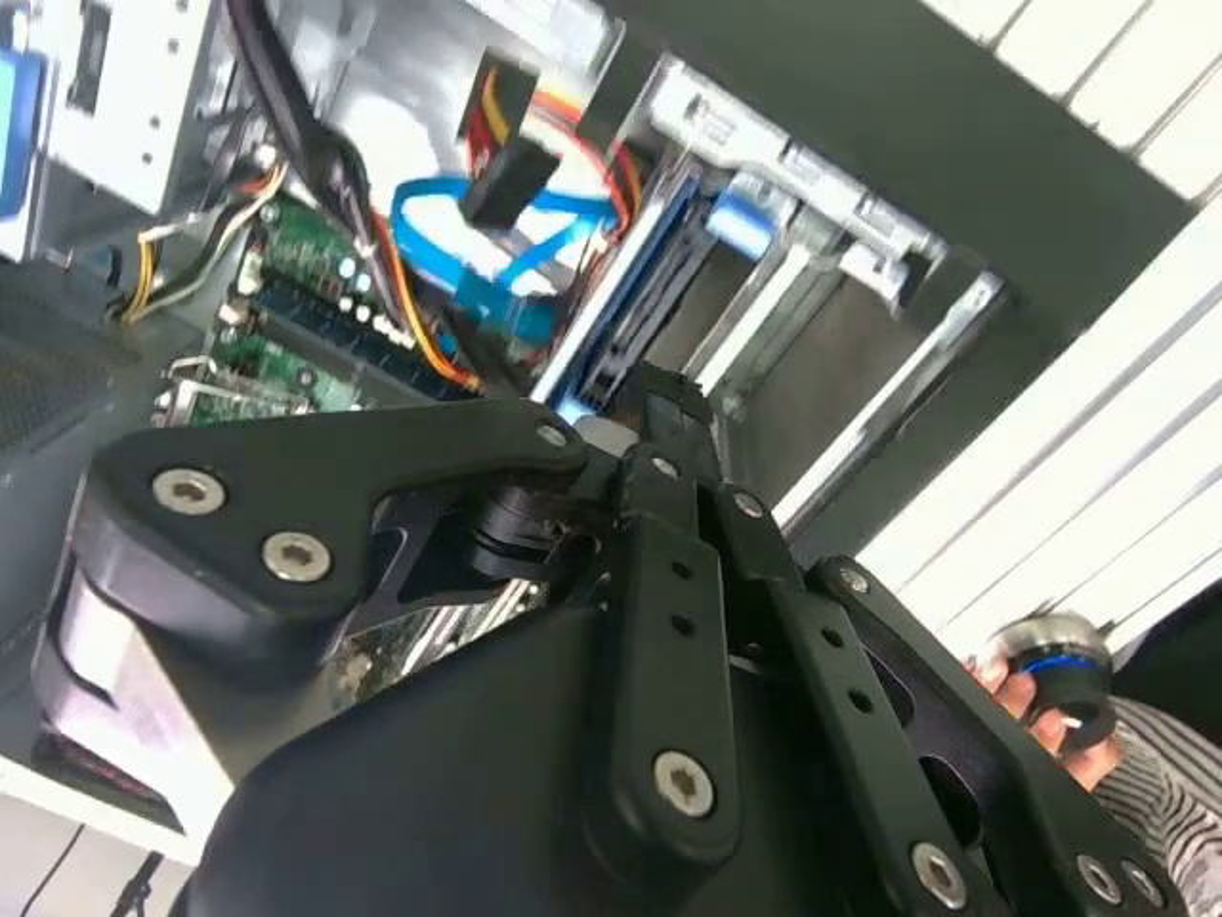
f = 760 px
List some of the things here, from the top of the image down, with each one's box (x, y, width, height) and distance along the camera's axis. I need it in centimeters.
1. blue flat cable: [391, 176, 226, 172], 17.2 cm
2. green circuit board: [256, 195, 124, 113], 35.8 cm
3. green circuit board: [191, 329, 170, 97], 39.6 cm

